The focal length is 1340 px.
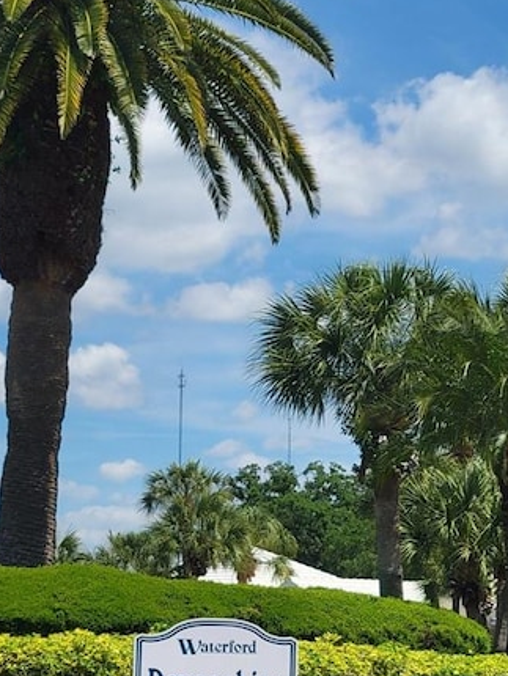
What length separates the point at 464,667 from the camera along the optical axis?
41.9 ft

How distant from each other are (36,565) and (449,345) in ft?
25.5

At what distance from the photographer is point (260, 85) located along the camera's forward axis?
17593mm

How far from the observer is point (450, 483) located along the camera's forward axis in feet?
114

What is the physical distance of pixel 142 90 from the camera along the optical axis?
53.1ft

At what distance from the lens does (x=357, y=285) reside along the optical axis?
92.8 ft

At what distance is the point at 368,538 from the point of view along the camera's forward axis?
65115 mm

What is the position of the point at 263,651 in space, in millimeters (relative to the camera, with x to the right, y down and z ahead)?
(71, 2335, 9889)

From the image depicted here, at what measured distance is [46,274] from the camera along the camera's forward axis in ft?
55.5

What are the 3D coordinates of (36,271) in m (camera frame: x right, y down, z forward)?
(-2.72, -0.84, 16.85)

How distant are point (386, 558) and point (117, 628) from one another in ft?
42.7

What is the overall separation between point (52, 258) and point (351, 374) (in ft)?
37.4

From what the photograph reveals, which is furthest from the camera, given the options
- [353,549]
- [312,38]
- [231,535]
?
[353,549]

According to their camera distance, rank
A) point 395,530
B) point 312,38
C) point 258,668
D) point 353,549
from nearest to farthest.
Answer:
point 258,668 < point 312,38 < point 395,530 < point 353,549

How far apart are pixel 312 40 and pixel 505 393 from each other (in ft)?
19.8

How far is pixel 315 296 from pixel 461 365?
781 cm

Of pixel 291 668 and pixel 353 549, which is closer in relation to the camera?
pixel 291 668

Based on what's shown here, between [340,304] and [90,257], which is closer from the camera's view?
[90,257]

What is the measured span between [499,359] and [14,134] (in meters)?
8.05

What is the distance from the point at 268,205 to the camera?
18.9 meters

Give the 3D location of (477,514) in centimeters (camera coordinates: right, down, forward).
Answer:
(575, 456, 3450)

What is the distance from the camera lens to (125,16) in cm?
1711

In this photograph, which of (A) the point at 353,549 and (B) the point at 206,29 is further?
(A) the point at 353,549
